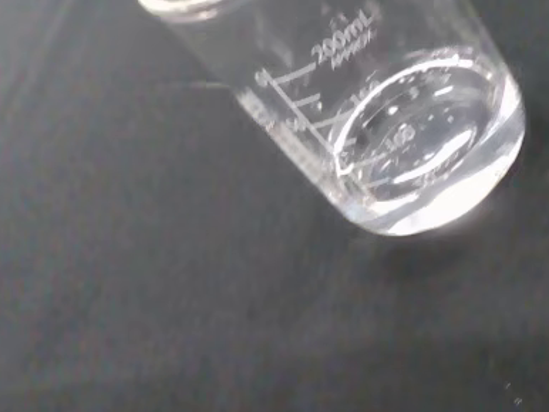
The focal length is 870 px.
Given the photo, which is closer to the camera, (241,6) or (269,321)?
(241,6)

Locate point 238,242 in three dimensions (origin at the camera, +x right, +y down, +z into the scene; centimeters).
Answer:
(-1.2, 1.2, 29.4)

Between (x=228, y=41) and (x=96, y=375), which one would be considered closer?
(x=228, y=41)

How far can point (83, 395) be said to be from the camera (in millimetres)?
294

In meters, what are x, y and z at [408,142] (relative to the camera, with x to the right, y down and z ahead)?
(0.036, -0.017, 0.229)

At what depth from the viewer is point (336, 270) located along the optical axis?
25.9 centimetres

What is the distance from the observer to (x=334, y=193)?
0.805ft

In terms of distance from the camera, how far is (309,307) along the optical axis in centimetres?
25.6

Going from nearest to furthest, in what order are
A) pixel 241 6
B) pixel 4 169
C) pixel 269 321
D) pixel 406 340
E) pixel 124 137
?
pixel 241 6 < pixel 406 340 < pixel 269 321 < pixel 124 137 < pixel 4 169

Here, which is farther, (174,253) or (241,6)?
(174,253)

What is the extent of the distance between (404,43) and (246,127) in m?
0.124

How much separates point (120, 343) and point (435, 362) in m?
0.124

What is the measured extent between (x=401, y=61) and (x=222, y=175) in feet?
0.393

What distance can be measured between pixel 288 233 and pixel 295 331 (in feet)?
0.130

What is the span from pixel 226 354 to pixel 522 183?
0.101 m

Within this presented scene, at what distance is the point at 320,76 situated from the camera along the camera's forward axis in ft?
0.699

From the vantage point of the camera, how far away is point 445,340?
0.726 feet

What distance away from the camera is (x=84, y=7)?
49.9 cm

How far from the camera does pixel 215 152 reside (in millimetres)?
335

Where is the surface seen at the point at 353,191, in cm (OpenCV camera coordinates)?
(2.2, -0.4, 24.1)

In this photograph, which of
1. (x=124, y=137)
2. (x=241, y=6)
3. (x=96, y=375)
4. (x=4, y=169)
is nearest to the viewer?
(x=241, y=6)

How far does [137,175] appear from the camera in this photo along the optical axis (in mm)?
359

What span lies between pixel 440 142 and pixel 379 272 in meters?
0.042
